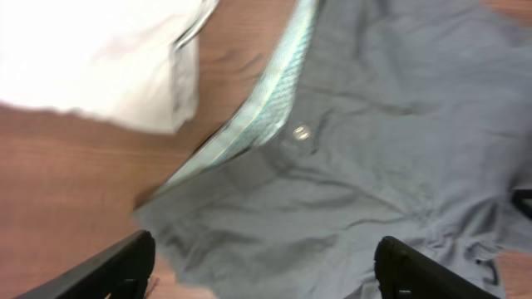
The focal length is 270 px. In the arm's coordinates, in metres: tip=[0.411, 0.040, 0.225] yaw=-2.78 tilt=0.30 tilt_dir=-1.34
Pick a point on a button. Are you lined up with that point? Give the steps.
Button: at (302, 132)
Spot straight below the gripper: (258, 146)
Error right in the picture: about 0.052 m
Error up in the picture: about 0.018 m
Picture right, in the arm's axes = (cos(yaw), sin(yaw)) = (cos(-2.78), sin(-2.78)) = (-0.935, -0.354)
Picture up, in the arm's axes = (-sin(yaw), cos(yaw)) = (0.354, -0.935)
Move = error right * picture right + error up * picture up = 0.052 * (-0.935, -0.354) + 0.018 * (0.354, -0.935) = (-0.042, -0.035) m
Goal = tip + move = (0.411, 0.040) + (-0.042, -0.035) = (0.369, 0.005) m
Length of the move = sqrt((-0.042)^2 + (-0.035)^2) = 0.055 m
Lined up (within 0.02 m)? 0.055 >= 0.02, so no
